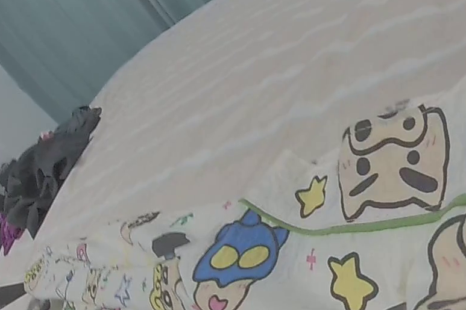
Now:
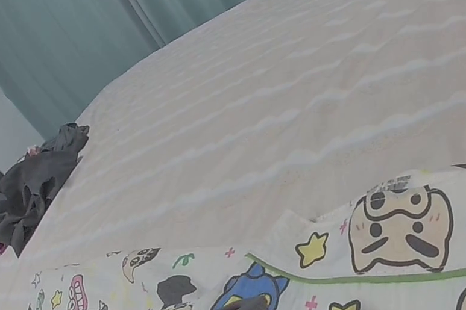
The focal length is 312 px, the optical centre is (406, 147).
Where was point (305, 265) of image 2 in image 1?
[305, 214]
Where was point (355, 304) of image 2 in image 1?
[354, 257]
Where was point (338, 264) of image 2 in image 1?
[332, 211]
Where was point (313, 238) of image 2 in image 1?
[313, 182]
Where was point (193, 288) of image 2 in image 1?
[186, 241]
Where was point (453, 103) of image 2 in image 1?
[465, 44]
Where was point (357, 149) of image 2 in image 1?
[363, 96]
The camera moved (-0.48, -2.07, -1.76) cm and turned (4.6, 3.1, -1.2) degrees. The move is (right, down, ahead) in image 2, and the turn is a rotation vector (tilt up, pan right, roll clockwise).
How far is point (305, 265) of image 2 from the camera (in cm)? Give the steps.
Match in image 1: (305, 214)
Lens distortion: too large to triangulate
Depth by eye ~ 15.3 cm
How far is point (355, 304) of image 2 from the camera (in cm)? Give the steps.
Match in image 1: (354, 257)
Lens distortion: too large to triangulate
Depth by eye ~ 11.9 cm
